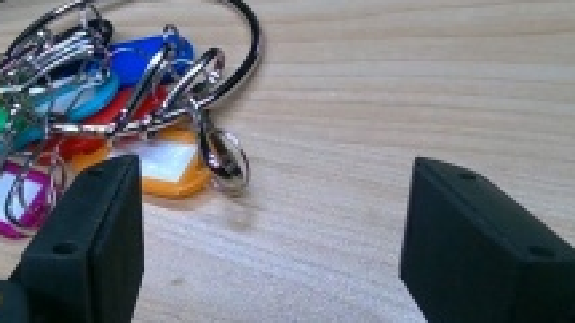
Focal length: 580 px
1. The surface at (394, 78) or the surface at (156, 262): which one is farther away from the camera?
A: the surface at (394, 78) B: the surface at (156, 262)
A
2. The surface at (169, 108) or the surface at (49, 270): which one is farther away from the camera?
A: the surface at (49, 270) B: the surface at (169, 108)
B
3. The surface at (549, 212) or the surface at (472, 308): which one is farther away from the camera?
A: the surface at (472, 308) B: the surface at (549, 212)
B
4. How far are the surface at (49, 270) and the surface at (472, 308) from each other?
A: 2.9 cm B: 5.6 cm
B
5. how far away is the surface at (375, 132) from the camera in this shot
A: 9.8 cm B: 16.2 cm
B
